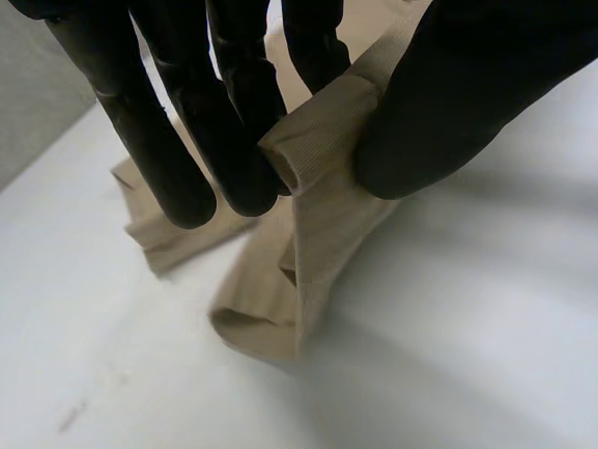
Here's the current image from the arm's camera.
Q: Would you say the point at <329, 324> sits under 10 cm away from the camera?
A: No
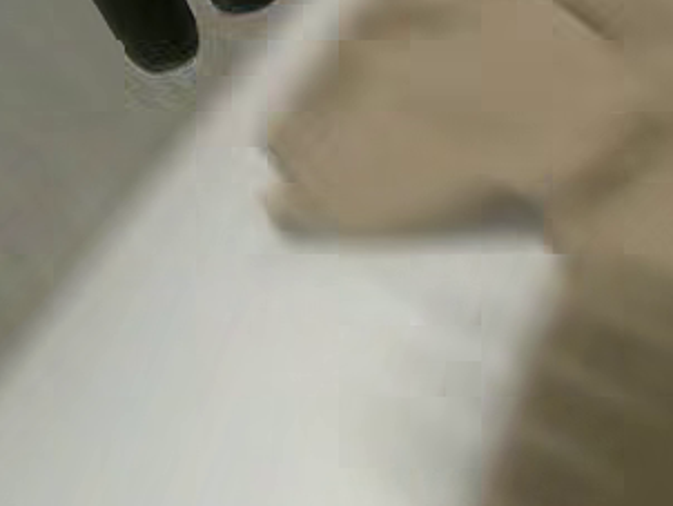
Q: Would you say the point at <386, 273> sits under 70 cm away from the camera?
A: Yes
